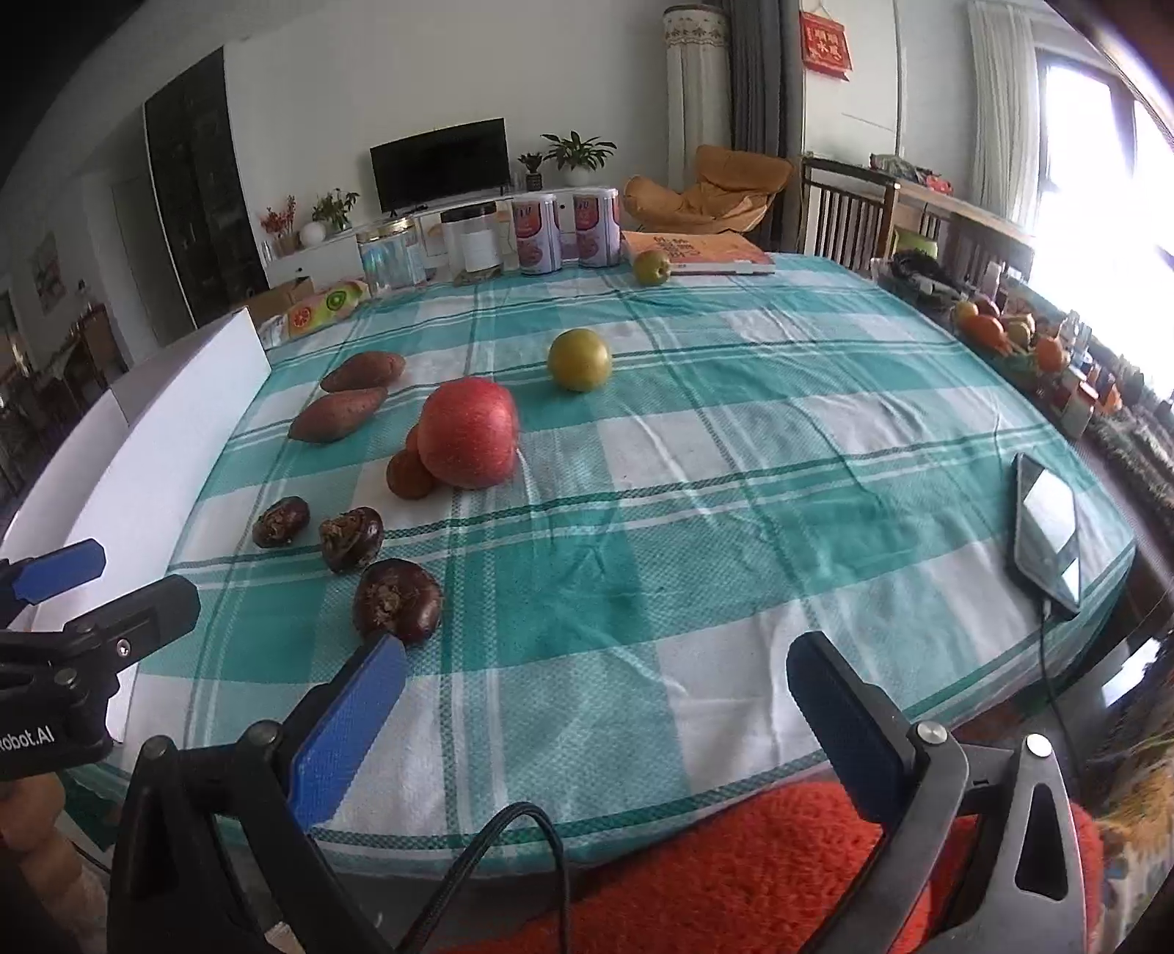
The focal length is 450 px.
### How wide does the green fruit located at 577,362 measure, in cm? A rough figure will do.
5 cm

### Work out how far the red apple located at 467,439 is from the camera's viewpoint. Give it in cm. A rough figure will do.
24 cm

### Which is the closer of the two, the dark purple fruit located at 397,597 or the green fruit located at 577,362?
the dark purple fruit

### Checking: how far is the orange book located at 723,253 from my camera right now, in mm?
568 mm

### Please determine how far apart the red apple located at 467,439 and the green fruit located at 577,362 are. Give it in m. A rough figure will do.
0.13 m

